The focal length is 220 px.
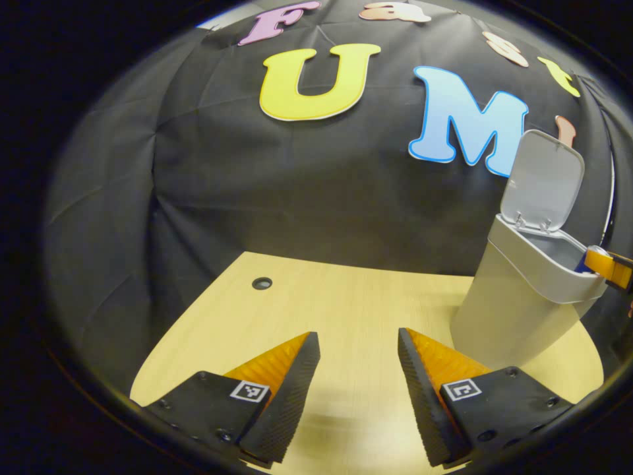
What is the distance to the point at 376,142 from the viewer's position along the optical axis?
18.07 inches

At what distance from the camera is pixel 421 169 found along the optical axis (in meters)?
0.451

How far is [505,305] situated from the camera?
0.639ft

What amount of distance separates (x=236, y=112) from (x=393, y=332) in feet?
2.608

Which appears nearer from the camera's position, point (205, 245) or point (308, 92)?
point (308, 92)

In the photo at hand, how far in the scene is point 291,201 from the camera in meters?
0.584

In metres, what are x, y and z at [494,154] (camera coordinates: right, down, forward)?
(0.446, -0.261, 0.363)

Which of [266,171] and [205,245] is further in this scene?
[205,245]

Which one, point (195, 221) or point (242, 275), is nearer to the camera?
point (242, 275)

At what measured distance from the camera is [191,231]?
0.738m

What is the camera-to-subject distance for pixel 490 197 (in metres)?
0.412

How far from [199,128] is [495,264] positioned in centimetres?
90.1

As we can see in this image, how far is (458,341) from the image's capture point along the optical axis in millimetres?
305

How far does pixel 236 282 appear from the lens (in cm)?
55.0

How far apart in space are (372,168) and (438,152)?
7.06 inches

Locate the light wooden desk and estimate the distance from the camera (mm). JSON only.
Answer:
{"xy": [344, 310], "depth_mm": 459}

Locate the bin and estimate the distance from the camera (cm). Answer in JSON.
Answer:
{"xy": [515, 310], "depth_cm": 16.8}

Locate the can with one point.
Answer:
(581, 264)

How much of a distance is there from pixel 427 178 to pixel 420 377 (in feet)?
1.666

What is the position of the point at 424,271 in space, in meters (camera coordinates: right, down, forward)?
(0.318, 0.116, 0.561)
